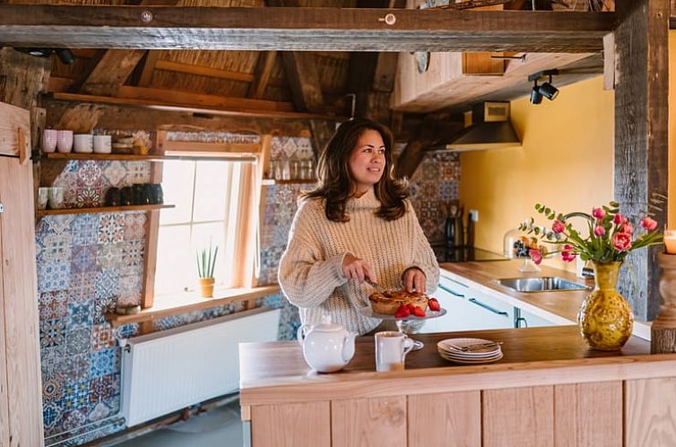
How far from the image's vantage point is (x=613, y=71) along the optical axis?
2.22m

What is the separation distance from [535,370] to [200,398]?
10.0 ft

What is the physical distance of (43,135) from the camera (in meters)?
3.32

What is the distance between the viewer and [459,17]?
2270 millimetres

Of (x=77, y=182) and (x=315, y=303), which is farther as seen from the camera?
(x=77, y=182)

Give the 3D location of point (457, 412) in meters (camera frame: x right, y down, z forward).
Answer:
(0.32, 0.51, 1.68)

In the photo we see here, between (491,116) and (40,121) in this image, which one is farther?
(491,116)

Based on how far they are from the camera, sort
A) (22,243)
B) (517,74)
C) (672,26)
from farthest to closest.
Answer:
(517,74), (22,243), (672,26)

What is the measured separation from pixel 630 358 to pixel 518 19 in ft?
4.03

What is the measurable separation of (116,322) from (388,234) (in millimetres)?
2204

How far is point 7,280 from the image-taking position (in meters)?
2.68

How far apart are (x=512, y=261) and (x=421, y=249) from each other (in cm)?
219

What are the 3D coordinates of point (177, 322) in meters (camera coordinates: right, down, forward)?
(-1.09, 0.67, 4.25)

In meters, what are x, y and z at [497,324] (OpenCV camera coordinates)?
(0.89, 0.56, 3.50)

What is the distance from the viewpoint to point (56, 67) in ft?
11.7

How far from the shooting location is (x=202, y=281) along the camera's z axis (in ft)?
14.4

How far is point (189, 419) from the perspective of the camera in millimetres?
4219

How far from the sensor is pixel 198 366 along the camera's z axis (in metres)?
4.22

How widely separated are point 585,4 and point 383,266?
138cm

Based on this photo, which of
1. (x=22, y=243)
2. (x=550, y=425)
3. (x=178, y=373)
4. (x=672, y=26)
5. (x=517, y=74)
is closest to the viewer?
(x=550, y=425)

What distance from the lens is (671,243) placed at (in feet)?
6.28

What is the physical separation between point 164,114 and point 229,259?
1.27 m

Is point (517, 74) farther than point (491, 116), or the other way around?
point (491, 116)
